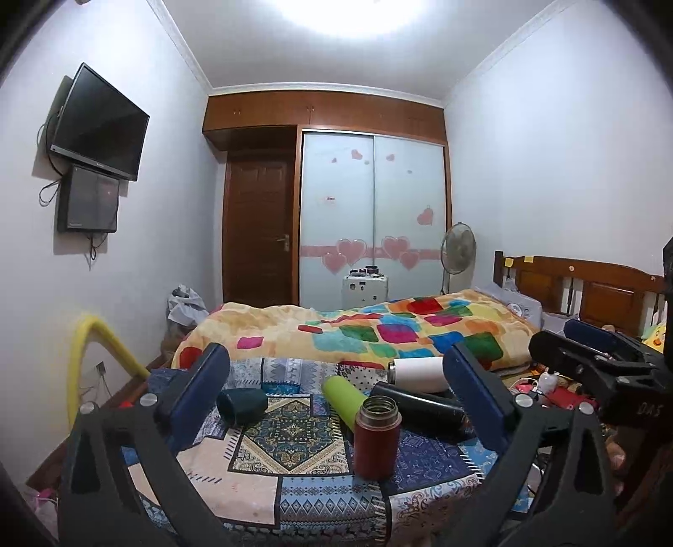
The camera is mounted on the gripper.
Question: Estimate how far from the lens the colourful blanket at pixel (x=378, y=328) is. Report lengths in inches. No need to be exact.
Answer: 40 in.

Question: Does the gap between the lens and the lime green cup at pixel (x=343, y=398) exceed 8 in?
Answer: Yep.

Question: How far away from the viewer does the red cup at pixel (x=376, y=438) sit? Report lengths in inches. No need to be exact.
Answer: 10 in.

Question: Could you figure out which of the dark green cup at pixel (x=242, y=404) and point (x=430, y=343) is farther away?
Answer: Point (x=430, y=343).

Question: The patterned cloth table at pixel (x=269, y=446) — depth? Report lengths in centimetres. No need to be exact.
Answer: 34 cm.

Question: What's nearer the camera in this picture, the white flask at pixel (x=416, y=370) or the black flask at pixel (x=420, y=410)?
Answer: The black flask.

